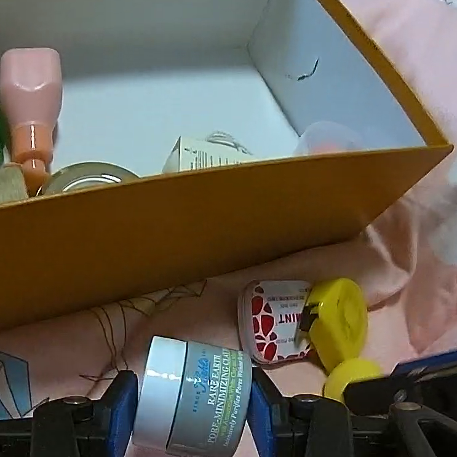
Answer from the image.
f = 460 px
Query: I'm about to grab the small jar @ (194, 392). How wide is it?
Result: 1.2 inches.
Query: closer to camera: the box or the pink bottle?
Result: The pink bottle.
